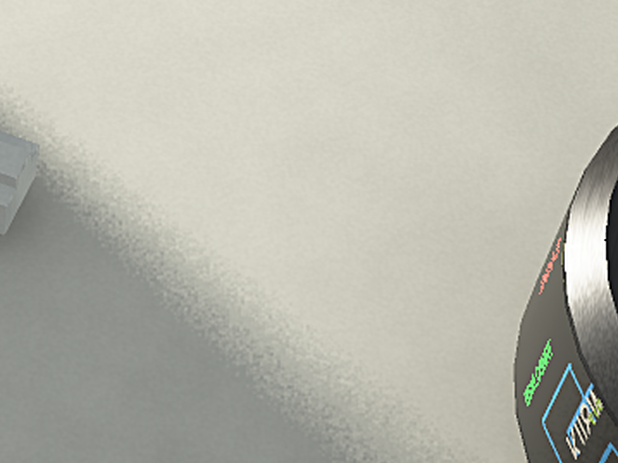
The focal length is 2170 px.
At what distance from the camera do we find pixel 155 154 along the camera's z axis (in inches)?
12.23

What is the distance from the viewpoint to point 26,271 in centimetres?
29.5

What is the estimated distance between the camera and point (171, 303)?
296 millimetres

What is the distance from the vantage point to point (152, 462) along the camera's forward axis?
28.1cm

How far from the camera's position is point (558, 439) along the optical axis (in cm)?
27.5

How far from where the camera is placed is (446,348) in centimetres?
29.9

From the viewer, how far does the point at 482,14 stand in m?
0.337

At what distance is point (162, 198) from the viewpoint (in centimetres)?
30.6
